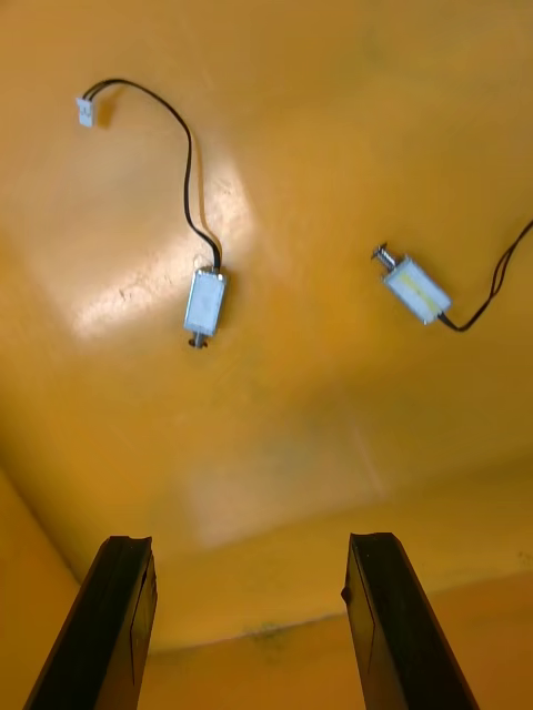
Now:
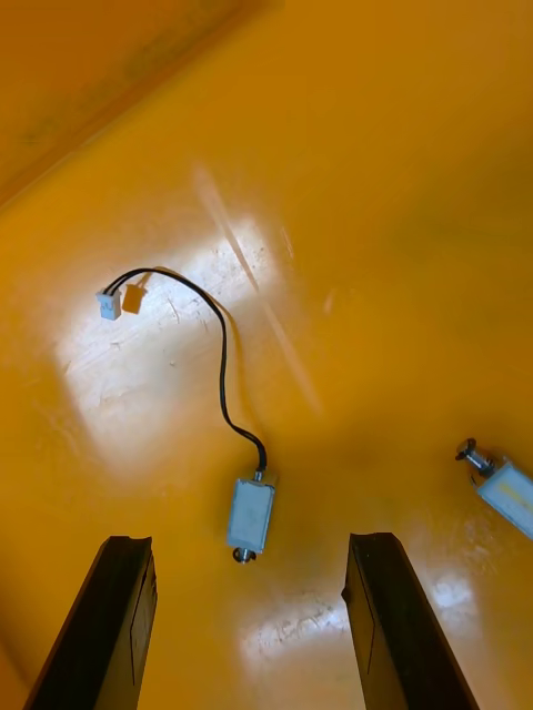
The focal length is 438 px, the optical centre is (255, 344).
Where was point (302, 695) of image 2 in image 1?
[238, 465]
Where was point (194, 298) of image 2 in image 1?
[164, 112]
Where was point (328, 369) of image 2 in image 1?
[276, 183]
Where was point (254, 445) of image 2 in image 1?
[211, 248]
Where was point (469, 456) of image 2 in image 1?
[380, 255]
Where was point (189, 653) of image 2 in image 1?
[147, 436]
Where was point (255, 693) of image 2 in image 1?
[201, 466]
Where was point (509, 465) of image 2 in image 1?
[409, 260]
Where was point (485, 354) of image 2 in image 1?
[402, 174]
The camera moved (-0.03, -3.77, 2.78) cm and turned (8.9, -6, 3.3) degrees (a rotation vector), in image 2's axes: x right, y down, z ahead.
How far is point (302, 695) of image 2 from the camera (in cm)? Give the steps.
In image 1: (238, 465)
Lens distortion: too large to triangulate
Depth by eye ≈ 13.9 cm
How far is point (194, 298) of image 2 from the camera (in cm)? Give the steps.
In image 1: (164, 112)
Lens distortion: small
Without the rotation = (164, 112) rotated by (-8.9, 6, -3.3) degrees = (205, 200)
Disparity in y = 200 - 298 = -98 px
Pixels from centre = 200 - 344 = -144 px
Depth = (focal length · move down - pixels from centre · move ahead) / disparity = (438 · (-3.77) - (-144) · 2.78) / (-98) = (-1651.26 - (-400.32)) / (-98) = -1250.94 / (-98) = 12.8 cm
